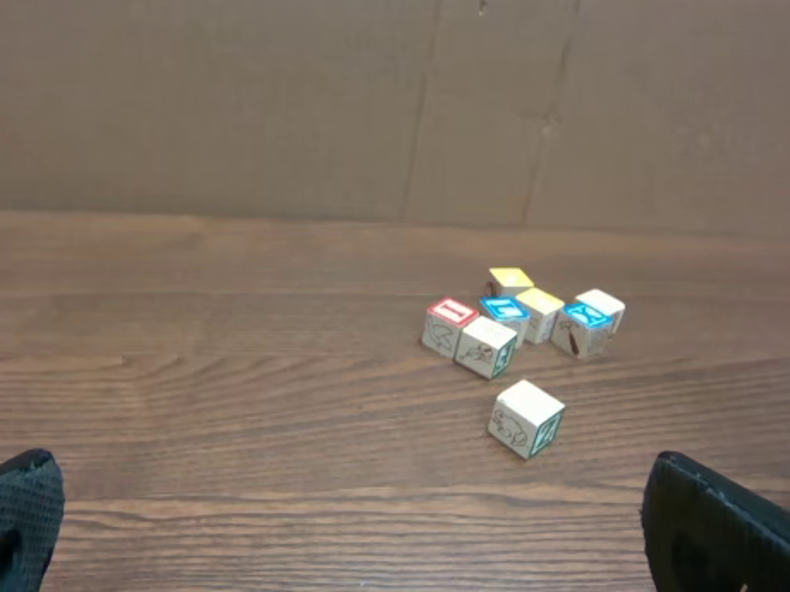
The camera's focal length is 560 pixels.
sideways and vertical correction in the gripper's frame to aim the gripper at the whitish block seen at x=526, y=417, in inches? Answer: 4.2 in to the right and 5.6 in down
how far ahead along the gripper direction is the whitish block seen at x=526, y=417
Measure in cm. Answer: ~18.9 cm
